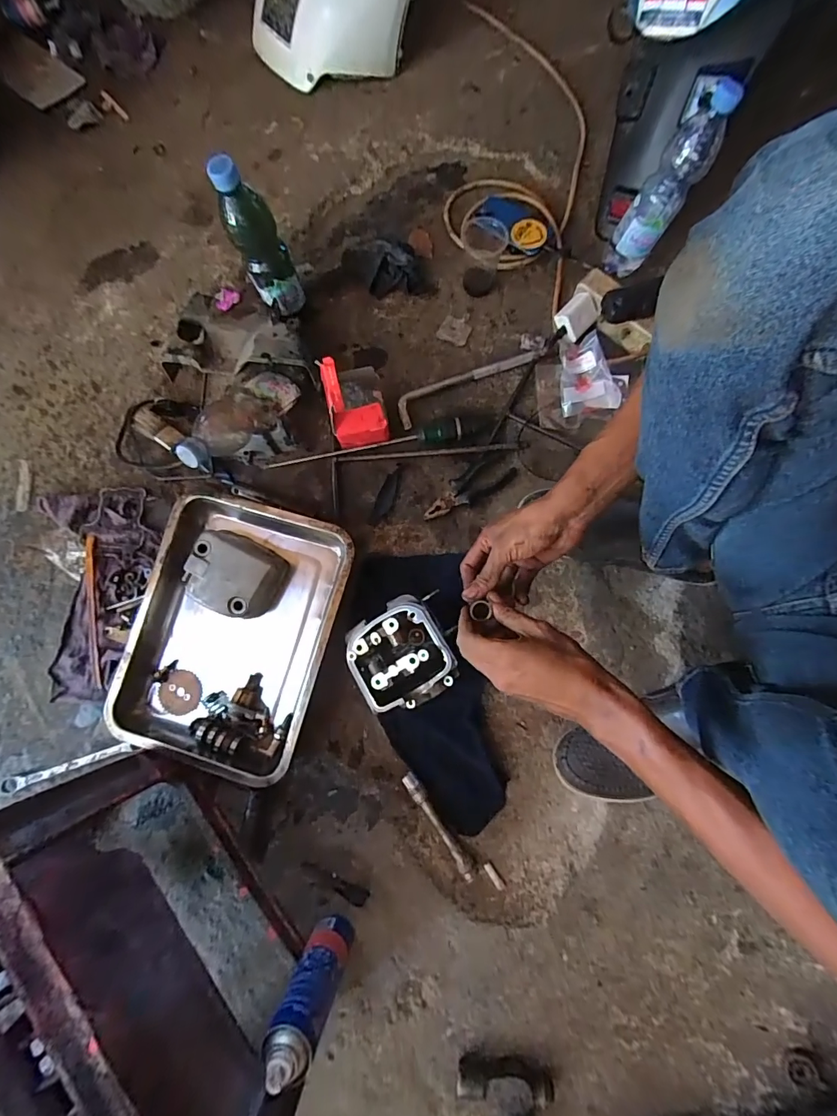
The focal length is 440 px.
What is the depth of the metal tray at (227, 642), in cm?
60.2
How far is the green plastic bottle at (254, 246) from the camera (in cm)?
59.7
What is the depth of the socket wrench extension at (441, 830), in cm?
57.7
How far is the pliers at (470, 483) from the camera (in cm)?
66.0
